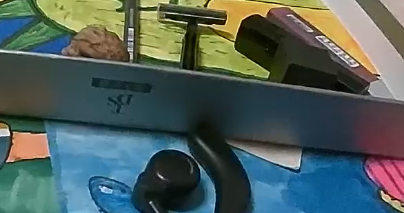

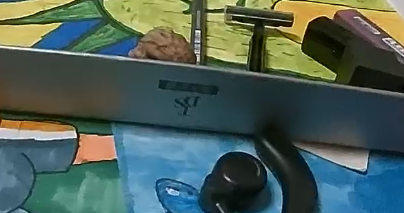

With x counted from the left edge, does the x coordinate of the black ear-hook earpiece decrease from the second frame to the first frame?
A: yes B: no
A
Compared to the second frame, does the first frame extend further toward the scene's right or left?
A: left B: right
B
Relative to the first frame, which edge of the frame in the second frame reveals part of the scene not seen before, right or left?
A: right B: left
B
